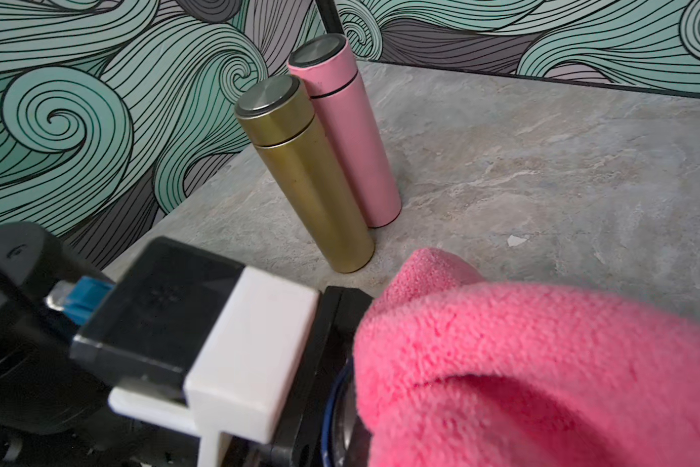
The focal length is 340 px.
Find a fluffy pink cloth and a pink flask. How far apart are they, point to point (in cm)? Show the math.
Fluffy pink cloth: pixel (479, 410), depth: about 5.7 cm
Pink flask: pixel (320, 61), depth: about 31.2 cm
Offset across the image: about 17.8 cm
Depth offset = 31.2 - 5.7 = 25.5 cm
Total distance = sqrt(offset across the image^2 + depth offset^2) = sqrt(17.8^2 + 25.5^2) = 31.1 cm
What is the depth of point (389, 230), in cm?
46.3
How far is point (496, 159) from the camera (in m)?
0.498
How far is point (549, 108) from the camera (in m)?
0.537
